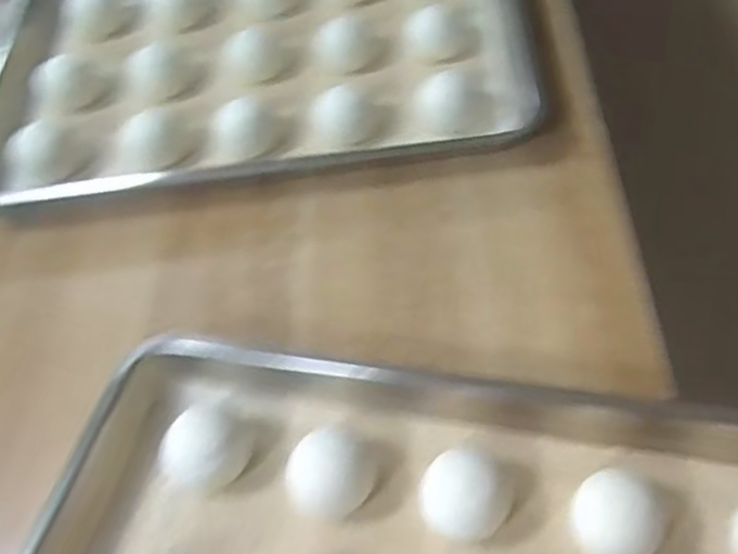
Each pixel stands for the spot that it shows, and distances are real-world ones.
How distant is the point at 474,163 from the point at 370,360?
0.226 meters

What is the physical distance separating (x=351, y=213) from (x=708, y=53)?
5.892ft

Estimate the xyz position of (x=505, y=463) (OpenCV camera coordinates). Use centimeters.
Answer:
(10.4, 13.7, 58.2)

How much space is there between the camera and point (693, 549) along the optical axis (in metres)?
0.530

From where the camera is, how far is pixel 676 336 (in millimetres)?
2034

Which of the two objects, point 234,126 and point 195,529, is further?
point 234,126

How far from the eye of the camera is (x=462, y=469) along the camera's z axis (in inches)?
21.56

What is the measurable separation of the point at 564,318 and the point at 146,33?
60.6 centimetres

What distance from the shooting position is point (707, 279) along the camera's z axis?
80.03 inches

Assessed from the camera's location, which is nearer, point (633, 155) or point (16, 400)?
point (16, 400)

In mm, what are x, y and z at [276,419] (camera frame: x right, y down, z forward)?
(-69, 109, 628)

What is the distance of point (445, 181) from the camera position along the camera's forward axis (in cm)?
74.8

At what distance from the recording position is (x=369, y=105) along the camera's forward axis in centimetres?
78.4

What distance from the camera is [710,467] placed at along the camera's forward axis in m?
0.552

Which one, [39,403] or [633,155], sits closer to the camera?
[39,403]

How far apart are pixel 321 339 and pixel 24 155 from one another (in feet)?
1.232

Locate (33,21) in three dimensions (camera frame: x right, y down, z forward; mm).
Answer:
(-384, -297, 910)

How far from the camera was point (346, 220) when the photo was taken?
74.4 cm

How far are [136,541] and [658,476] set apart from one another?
385 mm

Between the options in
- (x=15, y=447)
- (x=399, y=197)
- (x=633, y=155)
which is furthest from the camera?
(x=633, y=155)

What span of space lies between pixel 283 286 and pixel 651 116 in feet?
5.781

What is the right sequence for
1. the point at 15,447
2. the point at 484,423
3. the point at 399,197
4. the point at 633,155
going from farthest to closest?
the point at 633,155 → the point at 399,197 → the point at 15,447 → the point at 484,423

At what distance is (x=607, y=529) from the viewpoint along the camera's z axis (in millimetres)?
523
